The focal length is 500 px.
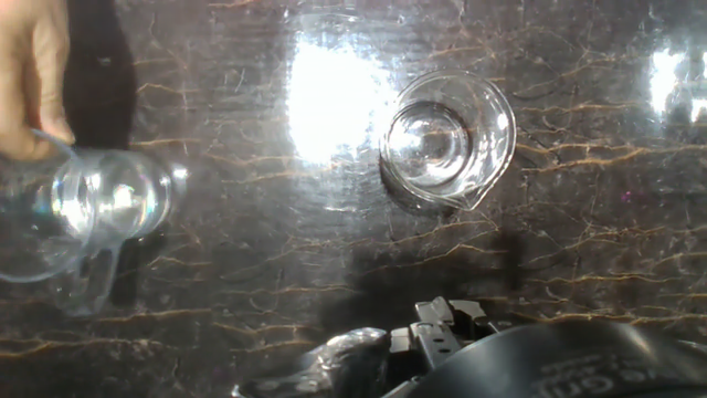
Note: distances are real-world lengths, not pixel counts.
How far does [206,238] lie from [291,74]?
15.8 centimetres

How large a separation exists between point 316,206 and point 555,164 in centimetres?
20.8

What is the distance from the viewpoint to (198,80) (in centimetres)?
42.2

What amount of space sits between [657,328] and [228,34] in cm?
45.0

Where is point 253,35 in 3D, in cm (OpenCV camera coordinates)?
(-9.0, -13.9, 42.0)

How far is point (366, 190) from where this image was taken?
0.430 m

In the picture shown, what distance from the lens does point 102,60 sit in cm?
42.0

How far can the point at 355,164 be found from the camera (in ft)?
1.406

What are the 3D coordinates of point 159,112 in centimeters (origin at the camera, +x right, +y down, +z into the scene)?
(-17.0, -7.6, 42.3)

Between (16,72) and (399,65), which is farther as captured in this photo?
(399,65)

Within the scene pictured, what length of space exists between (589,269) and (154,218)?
374 mm

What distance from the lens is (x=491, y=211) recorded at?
43.2cm

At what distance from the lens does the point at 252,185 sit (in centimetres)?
42.8

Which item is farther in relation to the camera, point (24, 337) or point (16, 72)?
point (24, 337)

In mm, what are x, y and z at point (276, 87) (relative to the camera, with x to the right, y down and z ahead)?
(-71, -97, 423)

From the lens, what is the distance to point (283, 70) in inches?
16.63

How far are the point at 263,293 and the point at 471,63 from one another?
0.265 m

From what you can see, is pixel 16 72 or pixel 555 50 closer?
pixel 16 72

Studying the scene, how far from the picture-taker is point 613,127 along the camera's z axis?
0.429 m

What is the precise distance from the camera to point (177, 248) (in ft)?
1.415

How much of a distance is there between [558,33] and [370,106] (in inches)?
6.66
